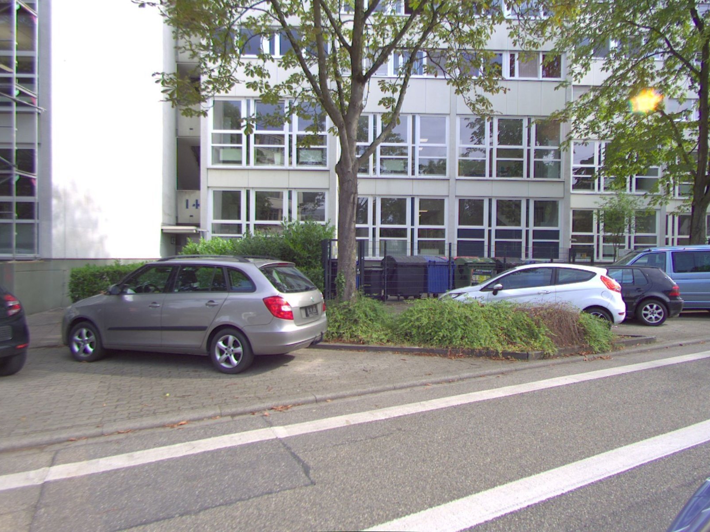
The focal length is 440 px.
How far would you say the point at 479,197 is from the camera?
2271 cm

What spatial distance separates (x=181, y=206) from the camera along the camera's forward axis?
19.6 meters

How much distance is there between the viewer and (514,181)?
20337 mm

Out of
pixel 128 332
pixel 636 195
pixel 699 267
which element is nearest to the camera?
pixel 128 332

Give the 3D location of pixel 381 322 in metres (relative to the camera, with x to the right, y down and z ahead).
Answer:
(0.50, 0.98, 8.06)

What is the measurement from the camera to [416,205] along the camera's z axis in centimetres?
2047

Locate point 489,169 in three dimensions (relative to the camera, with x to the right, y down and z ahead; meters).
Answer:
(6.32, -4.36, 20.41)

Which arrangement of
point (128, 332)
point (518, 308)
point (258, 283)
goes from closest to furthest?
1. point (258, 283)
2. point (128, 332)
3. point (518, 308)

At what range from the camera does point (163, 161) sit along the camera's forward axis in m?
18.4

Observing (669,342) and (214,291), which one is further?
(669,342)

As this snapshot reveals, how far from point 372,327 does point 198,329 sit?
3.08 meters

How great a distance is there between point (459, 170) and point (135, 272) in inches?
658

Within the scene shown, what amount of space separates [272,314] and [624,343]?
5.85 metres

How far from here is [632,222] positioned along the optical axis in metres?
24.3

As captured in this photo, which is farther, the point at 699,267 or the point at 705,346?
the point at 699,267

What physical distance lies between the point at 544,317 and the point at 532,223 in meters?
14.5

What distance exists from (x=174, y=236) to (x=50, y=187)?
301 inches

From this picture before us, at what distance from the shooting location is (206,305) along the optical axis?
231 inches

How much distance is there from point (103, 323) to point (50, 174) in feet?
24.9

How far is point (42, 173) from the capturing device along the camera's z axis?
1172 cm

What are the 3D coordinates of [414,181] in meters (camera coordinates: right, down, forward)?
(2.75, -3.79, 20.35)

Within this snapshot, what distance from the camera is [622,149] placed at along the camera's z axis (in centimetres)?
1857

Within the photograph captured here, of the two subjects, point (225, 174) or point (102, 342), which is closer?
point (102, 342)
